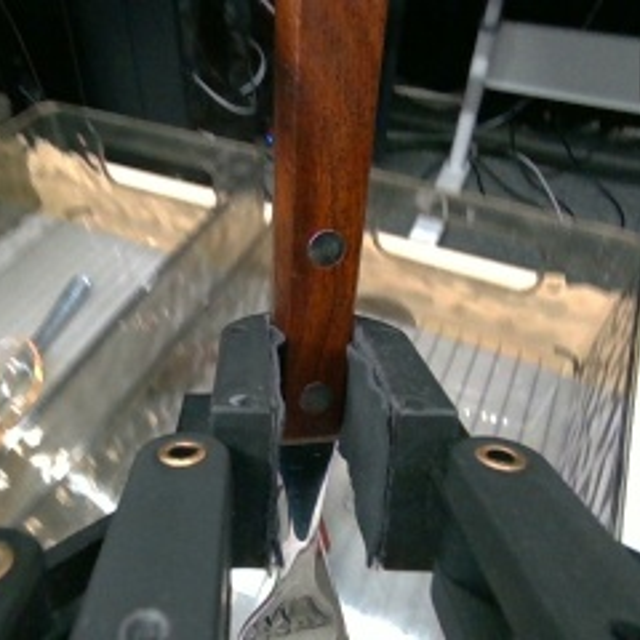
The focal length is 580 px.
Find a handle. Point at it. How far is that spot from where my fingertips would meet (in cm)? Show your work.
Where the fingertips would meet: at (296, 354), depth ~ 11.2 cm
Handle: at (326, 33), depth ~ 7.3 cm
Ahead = object depth - fingertip depth = 7.3 - 11.2 = -3.9 cm
Right of the fingertips ~ 0.1 cm
Down from the fingertips ~ -4.3 cm
Total distance = sqrt(ahead**2 + right**2 + down**2) = sqrt((-3.9)**2 + 0.1**2 + (-4.3)**2) = 5.8 cm
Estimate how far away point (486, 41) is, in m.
1.34
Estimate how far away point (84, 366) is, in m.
0.21
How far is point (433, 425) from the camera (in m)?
0.07
